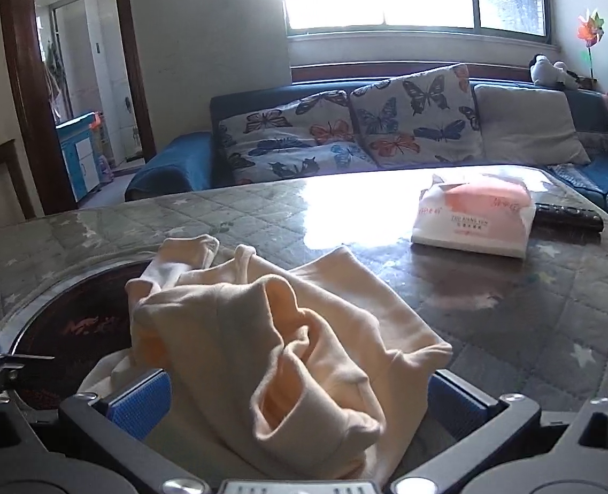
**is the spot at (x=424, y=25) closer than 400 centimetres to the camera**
Yes.

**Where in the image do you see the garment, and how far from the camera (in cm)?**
(x=278, y=334), 19 centimetres

